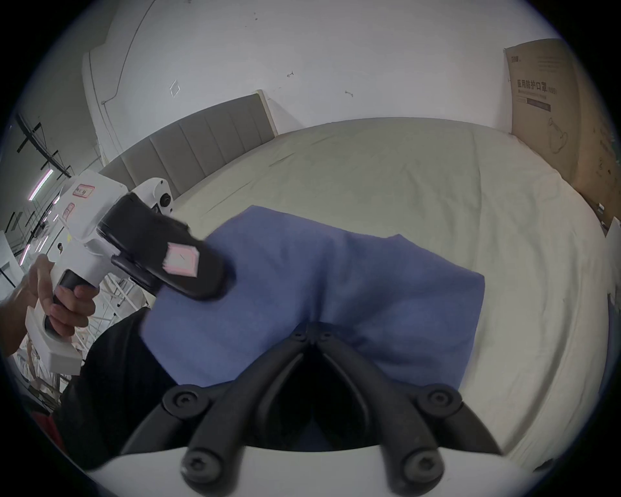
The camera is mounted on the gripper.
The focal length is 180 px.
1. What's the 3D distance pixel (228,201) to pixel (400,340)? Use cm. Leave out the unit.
41.2
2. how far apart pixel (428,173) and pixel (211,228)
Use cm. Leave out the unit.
39.4
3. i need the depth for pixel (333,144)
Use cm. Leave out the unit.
49.5
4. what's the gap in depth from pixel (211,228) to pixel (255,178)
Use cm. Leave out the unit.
13.4
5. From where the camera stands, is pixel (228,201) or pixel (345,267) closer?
pixel (345,267)
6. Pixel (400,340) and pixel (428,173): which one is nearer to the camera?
pixel (400,340)
